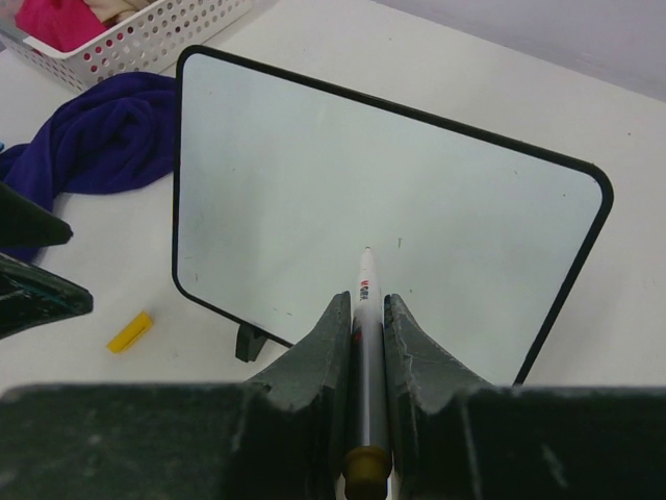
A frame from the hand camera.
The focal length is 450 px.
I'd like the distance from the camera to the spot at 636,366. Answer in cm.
Roughly 36.6cm.
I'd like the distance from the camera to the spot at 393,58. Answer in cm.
Roughly 59.6cm.
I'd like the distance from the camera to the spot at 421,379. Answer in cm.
Roughly 7.8cm.
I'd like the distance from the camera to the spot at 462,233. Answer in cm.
Roughly 27.3cm.
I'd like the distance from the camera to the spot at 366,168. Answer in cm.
Roughly 28.7cm.
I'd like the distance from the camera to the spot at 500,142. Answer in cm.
Roughly 24.5cm.
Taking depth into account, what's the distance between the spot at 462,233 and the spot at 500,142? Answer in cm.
Roughly 5.9cm.
